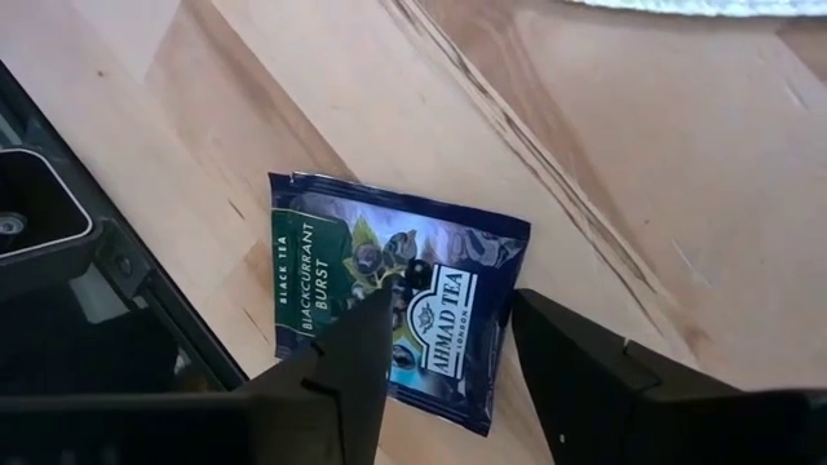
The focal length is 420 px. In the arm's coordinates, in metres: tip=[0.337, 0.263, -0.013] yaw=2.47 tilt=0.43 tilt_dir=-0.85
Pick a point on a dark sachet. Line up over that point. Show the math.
Dark sachet: pixel (366, 238)
Going straight down, the gripper lands at: (462, 304)
Error right in the picture ≈ -0.024 m
Error up in the picture ≈ 0.016 m
Picture right, in the arm's axes = (cos(yaw), sin(yaw)) = (cos(2.47), sin(2.47)) = (-0.783, 0.622)
Picture up, in the arm's axes = (-sin(yaw), cos(yaw)) = (-0.622, -0.783)
Move = error right × picture right + error up × picture up = -0.024 × (-0.783, 0.622) + 0.016 × (-0.622, -0.783) = (0.009, -0.027) m
Target = tip + move = (0.337, 0.263) + (0.009, -0.027) = (0.346, 0.236) m
Length of the move = √(0.009² + (-0.027)²) = 0.028 m
Already lined up (within 0.02 m)? 0.028 ≥ 0.02, so no
